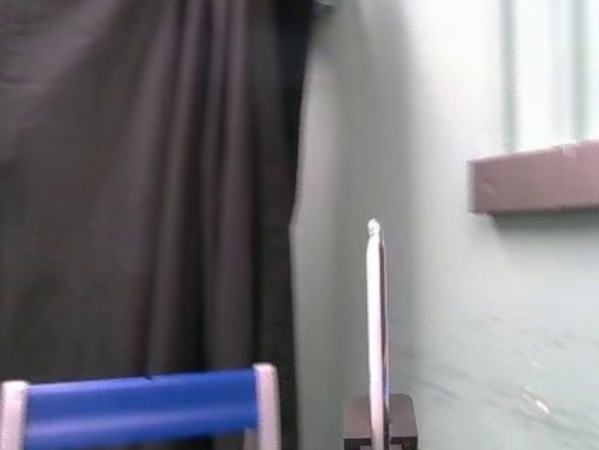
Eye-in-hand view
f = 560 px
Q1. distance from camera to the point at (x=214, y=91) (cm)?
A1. Estimated at 116.1 centimeters.

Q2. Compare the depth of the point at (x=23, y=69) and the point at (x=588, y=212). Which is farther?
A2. The point at (x=23, y=69) lies farther out.

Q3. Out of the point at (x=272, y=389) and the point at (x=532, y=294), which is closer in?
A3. The point at (x=272, y=389) is nearer.

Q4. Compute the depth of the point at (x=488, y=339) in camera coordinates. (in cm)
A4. The camera is 90.9 centimeters from the point at (x=488, y=339).

